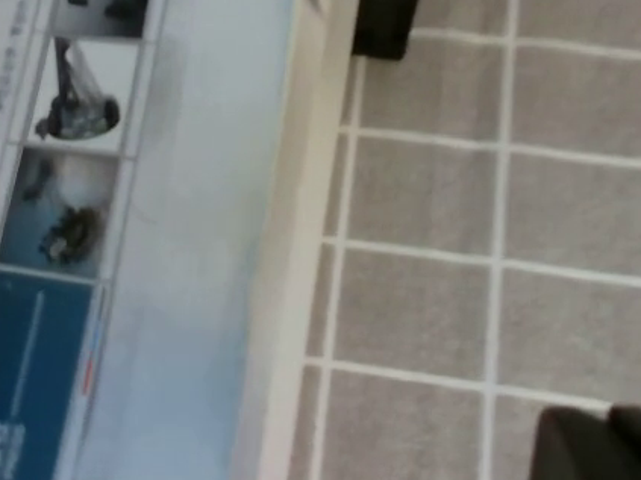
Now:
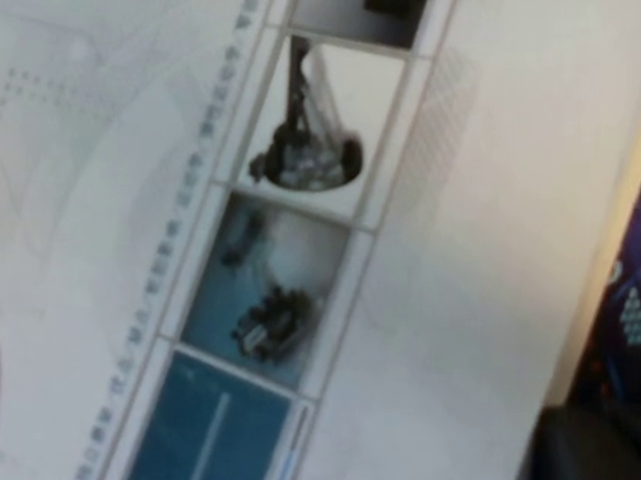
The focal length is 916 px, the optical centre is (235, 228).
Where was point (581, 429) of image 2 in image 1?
on the gripper
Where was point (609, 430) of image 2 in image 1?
on the gripper
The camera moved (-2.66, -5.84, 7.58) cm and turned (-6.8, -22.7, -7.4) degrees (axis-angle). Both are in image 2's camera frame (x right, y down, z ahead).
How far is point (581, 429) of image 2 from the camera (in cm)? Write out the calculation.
Same point in image 1: it moves with the camera, so can't triangulate
Estimated depth ≈ 10.7 cm
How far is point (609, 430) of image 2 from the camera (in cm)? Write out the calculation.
Same point in image 1: it moves with the camera, so can't triangulate
Estimated depth ≈ 10.6 cm
